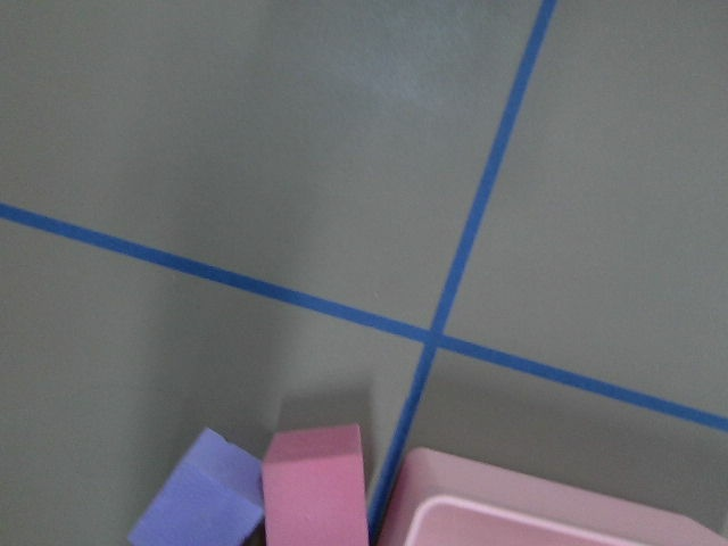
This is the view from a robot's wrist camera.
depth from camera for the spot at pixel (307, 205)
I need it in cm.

37 cm.

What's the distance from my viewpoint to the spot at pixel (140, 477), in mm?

364 mm.

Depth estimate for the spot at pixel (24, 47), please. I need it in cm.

35 cm.

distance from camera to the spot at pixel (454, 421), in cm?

38 cm.

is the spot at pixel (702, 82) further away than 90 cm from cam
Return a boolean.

False

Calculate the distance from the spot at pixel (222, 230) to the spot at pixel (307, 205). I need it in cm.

6 cm.

